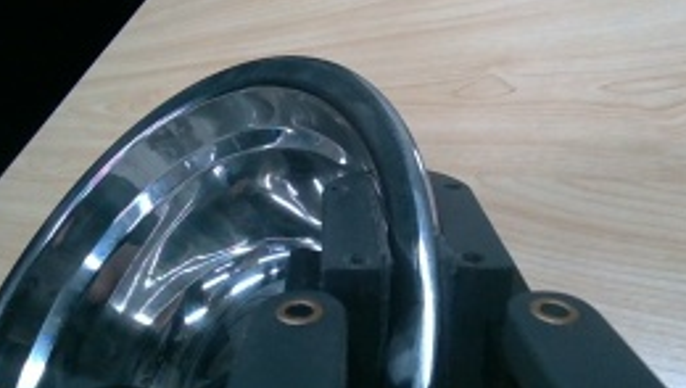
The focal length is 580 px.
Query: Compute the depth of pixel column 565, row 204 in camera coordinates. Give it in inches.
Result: 8.3 in
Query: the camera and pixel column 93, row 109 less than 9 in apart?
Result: No
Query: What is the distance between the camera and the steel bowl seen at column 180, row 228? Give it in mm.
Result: 181 mm
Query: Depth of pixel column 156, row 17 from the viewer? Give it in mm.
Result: 592 mm
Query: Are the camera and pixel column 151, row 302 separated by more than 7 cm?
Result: Yes
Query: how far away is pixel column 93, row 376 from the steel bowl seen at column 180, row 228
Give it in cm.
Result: 5.1 cm
